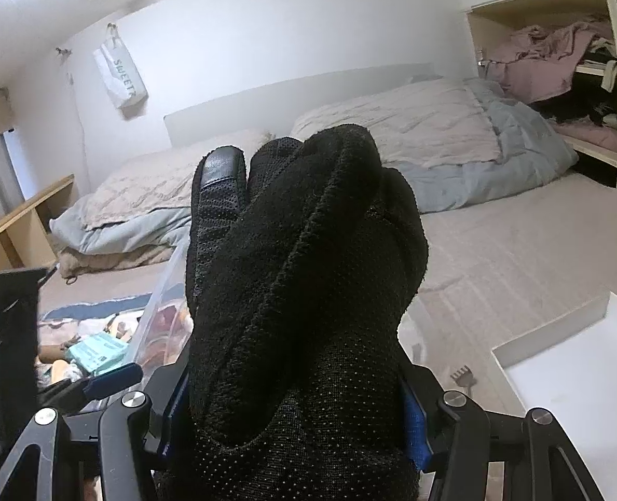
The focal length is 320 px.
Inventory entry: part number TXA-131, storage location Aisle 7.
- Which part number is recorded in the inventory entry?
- The recorded part number is TXA-131.
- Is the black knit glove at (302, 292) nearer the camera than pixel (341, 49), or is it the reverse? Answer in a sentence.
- Of the black knit glove at (302, 292) and pixel (341, 49), nearest the camera position is the black knit glove at (302, 292).
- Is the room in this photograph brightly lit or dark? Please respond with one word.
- Bright
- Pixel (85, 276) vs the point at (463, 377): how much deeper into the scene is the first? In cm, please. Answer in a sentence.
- Along the viewing axis, pixel (85, 276) lies beyond the point at (463, 377) by 56.0 cm.
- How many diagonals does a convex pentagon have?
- Five diagonals
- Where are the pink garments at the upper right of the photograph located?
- The pink garments are on the shelves of an open storage unit.
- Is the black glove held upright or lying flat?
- The black glove is held upright.
